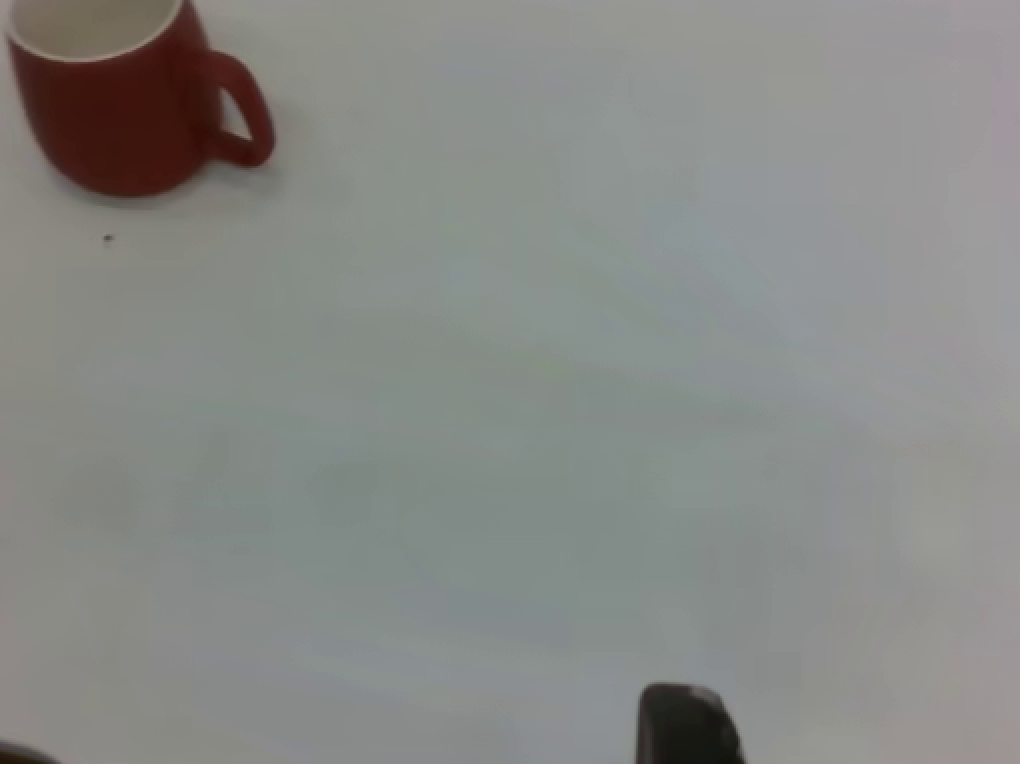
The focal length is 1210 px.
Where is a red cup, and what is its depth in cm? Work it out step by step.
Position in the image: (121, 99)
Edges: (20, 100), (211, 46)
Size in pixels = sqrt((211 - 20)^2 + (100 - 46)^2) = 198 px
Physical size: about 9.3 cm
Depth = focal length * physical size / size in pixels = 1210 * 9.3 / 198 = 56.8 cm
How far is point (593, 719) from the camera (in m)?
0.477
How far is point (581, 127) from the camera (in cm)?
63.2
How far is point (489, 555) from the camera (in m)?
0.513
